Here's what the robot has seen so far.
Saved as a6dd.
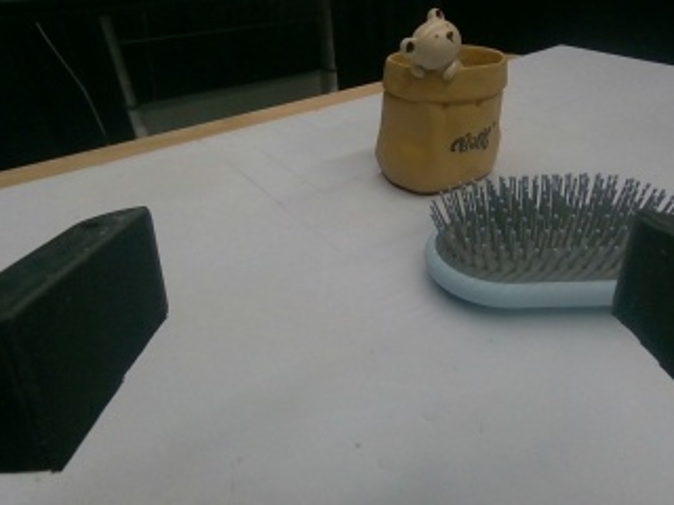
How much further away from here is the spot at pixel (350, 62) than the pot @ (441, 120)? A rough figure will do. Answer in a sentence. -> The range offset of the spot at pixel (350, 62) beyond the pot @ (441, 120) is 196 cm.
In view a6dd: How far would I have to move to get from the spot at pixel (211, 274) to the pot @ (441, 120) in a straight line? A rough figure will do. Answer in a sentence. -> Measured in 3D, the distance from the spot at pixel (211, 274) to the pot @ (441, 120) is 16 cm.
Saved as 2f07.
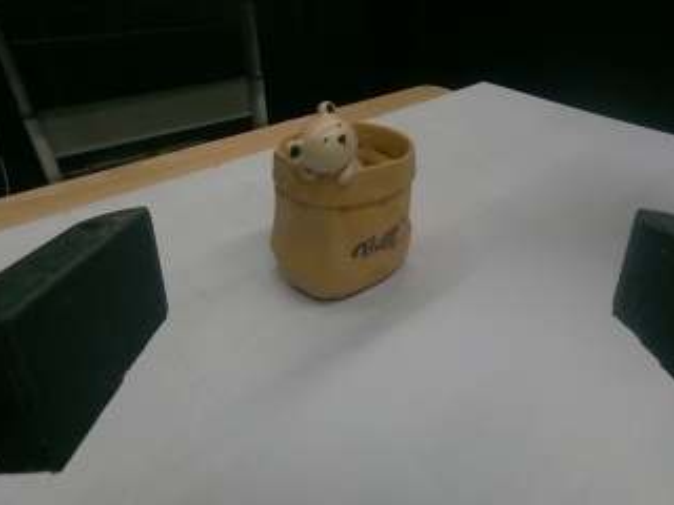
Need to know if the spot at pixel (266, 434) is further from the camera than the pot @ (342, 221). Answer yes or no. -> no
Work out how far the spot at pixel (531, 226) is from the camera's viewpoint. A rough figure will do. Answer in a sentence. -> The spot at pixel (531, 226) is at a depth of 32 cm.
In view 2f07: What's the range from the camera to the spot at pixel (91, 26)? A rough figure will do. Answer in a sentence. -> The spot at pixel (91, 26) lies at roughly 143 cm from the camera.
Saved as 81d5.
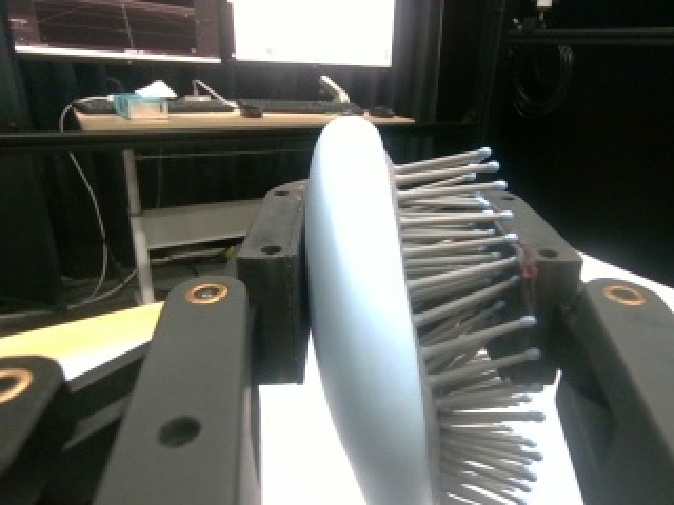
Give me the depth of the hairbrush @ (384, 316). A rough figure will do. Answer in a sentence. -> The camera sees the hairbrush @ (384, 316) at a depth of 8 cm.
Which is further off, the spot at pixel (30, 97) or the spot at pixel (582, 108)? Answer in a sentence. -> Between the spot at pixel (30, 97) and the spot at pixel (582, 108), the more distant from the lens is the spot at pixel (30, 97).
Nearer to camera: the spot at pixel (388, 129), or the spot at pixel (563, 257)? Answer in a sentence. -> Of the spot at pixel (388, 129) and the spot at pixel (563, 257), the camera is closer to the spot at pixel (563, 257).
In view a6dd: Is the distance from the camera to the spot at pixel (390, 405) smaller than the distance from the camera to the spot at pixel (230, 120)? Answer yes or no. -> yes
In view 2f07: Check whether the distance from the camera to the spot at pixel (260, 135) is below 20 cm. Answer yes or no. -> no
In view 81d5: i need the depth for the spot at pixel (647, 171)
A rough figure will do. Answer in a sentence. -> The distance from the camera to the spot at pixel (647, 171) is 118 cm.
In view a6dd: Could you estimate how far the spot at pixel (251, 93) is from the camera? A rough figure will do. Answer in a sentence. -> The z-distance from the camera to the spot at pixel (251, 93) is 176 cm.
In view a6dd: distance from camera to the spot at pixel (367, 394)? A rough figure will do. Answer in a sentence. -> The distance between the lens and the spot at pixel (367, 394) is 17 cm.
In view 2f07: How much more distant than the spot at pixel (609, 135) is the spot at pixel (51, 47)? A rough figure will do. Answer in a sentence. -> Depth-wise, the spot at pixel (51, 47) exceeds the spot at pixel (609, 135) by 93 cm.
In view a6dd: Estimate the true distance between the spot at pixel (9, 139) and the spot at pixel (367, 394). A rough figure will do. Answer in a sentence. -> The distance of the spot at pixel (9, 139) from the spot at pixel (367, 394) is about 161 cm.
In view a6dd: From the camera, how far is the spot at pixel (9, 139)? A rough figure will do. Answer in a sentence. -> From the lens, the spot at pixel (9, 139) is about 139 cm away.
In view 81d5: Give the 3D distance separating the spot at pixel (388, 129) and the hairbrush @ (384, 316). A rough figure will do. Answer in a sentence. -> A string stretched from the spot at pixel (388, 129) to the hairbrush @ (384, 316) would measure 141 cm.
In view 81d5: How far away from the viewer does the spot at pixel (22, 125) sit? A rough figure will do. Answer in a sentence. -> The range from the camera to the spot at pixel (22, 125) is 133 cm.
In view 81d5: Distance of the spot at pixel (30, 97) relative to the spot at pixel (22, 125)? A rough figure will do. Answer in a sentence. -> Measured in 3D, the distance from the spot at pixel (22, 125) to the spot at pixel (30, 97) is 49 cm.
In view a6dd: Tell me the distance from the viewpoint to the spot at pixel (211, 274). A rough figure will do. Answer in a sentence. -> The scene depth at the spot at pixel (211, 274) is 24 cm.
